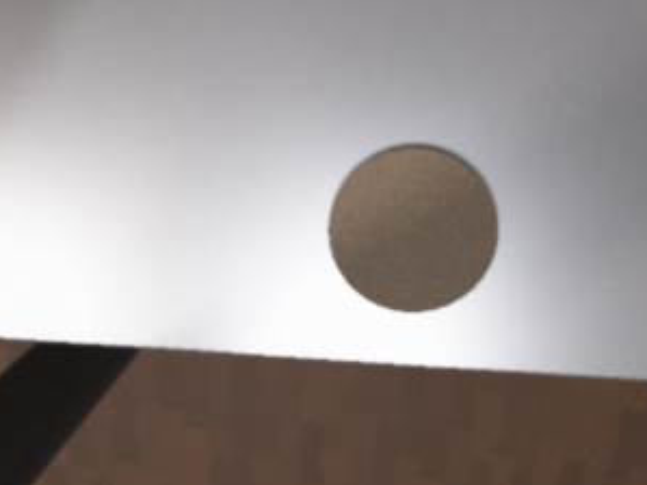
Depth of the point at (1, 293) from the viewer in inches? A rough figure will do.
Answer:
17 in
Tell me if the coaster near (412, 230) is beyond 30 in from the camera.
Answer:
no
How far does the camera sit from the point at (589, 224) in inches? A rough figure will do.
Answer:
15 in
The point at (526, 397) is further than the point at (87, 135) by how much in inches? A rough figure will do.
Answer:
27 in
Say the depth of the point at (557, 258). Answer in inches. A rough figure will do.
Answer:
15 in
What's the camera's distance to the point at (531, 336) in inches? A rough figure will do.
Answer:
16 in
How far is it from the point at (531, 336) over to the point at (526, 397) in inches? A rough figure will do.
Answer:
28 in
